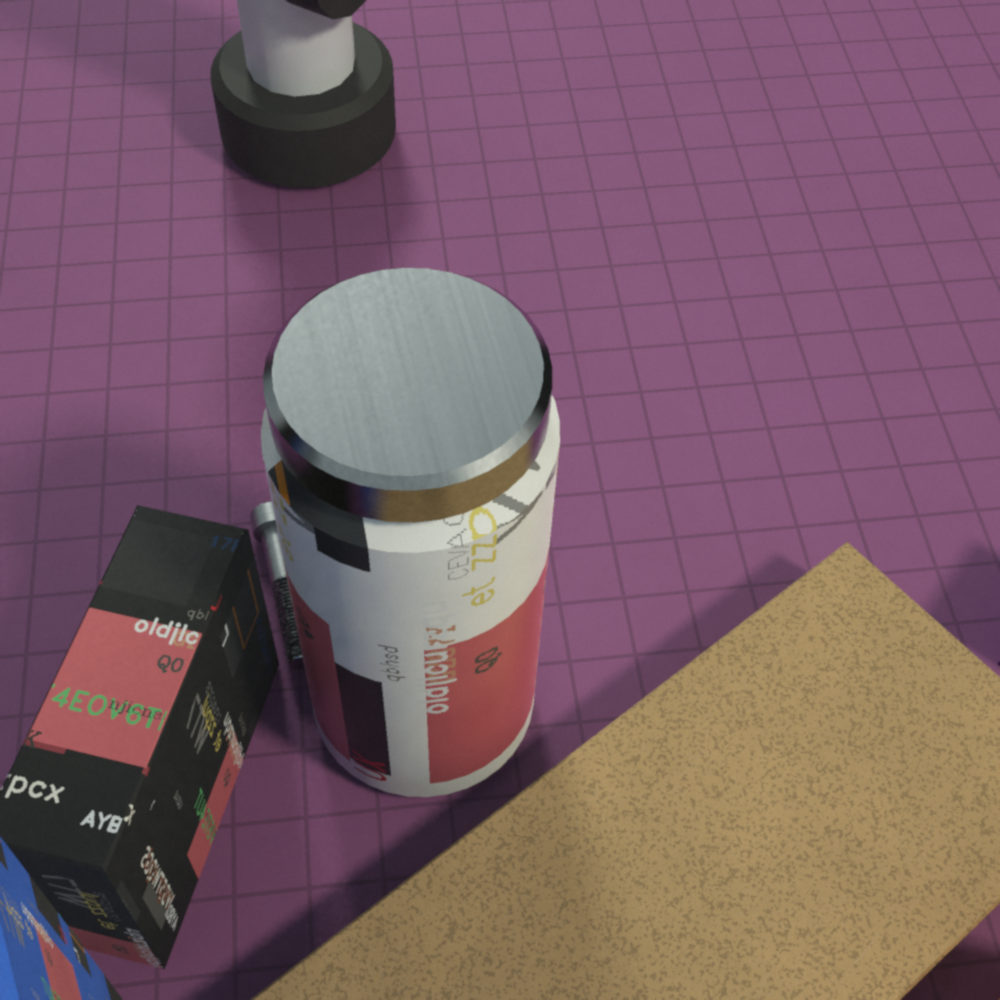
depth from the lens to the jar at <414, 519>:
26.8 cm
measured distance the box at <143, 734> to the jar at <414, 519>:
9.2 cm
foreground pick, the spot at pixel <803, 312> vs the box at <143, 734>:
the box at <143, 734>
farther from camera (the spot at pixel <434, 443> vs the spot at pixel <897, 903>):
the spot at pixel <897, 903>
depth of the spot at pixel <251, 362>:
47.1 cm
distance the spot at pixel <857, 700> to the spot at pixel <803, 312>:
16.9 cm
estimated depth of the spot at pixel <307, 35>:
47.8 cm
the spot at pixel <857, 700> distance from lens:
37.5 cm
